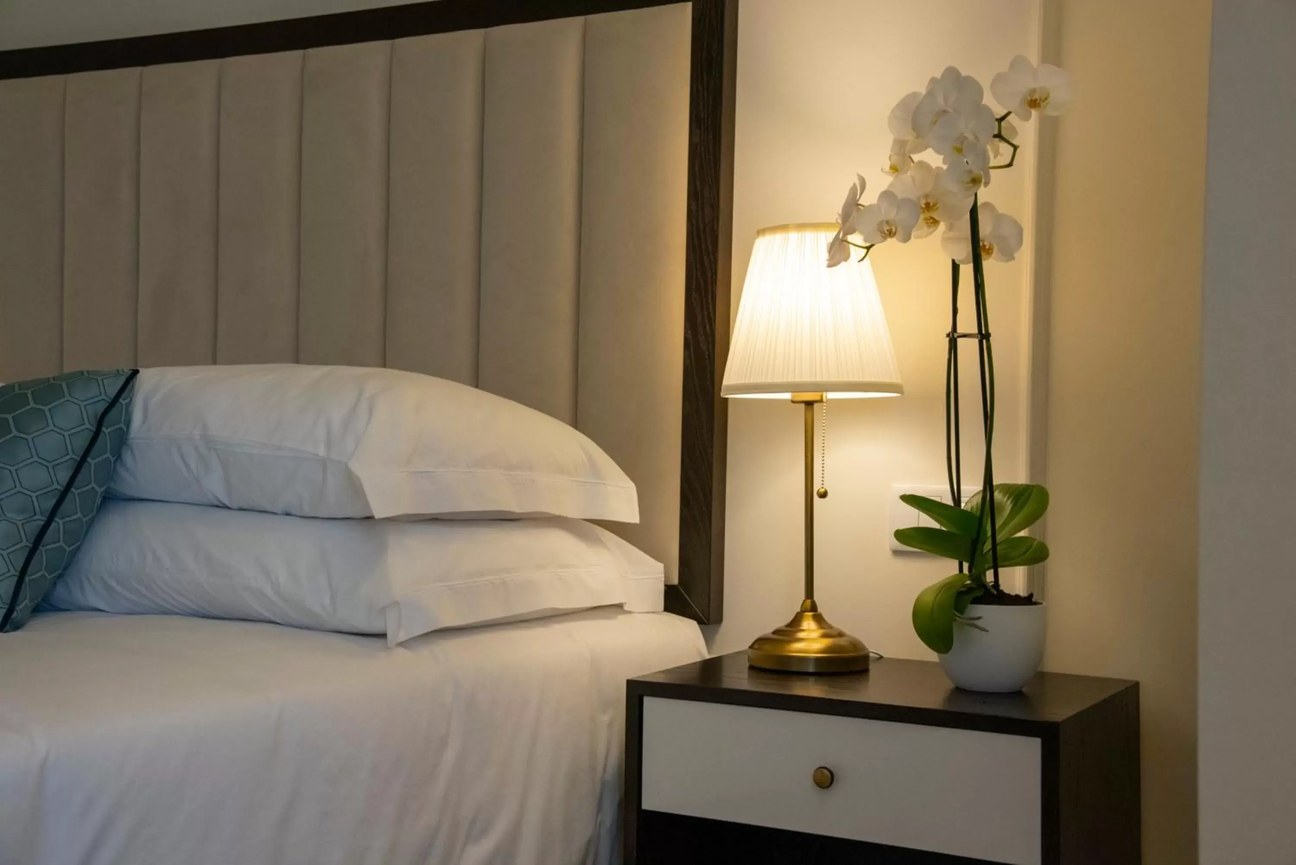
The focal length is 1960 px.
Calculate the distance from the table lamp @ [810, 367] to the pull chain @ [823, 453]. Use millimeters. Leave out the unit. 262
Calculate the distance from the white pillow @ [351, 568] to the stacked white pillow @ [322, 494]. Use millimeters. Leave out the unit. 98
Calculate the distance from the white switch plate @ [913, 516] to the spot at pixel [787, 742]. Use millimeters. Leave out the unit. 493
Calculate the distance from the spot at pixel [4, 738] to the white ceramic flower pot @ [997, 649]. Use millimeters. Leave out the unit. 1056
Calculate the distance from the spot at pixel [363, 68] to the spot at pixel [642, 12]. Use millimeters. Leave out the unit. 451
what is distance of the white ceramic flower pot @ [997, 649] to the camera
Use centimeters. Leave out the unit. 218.0
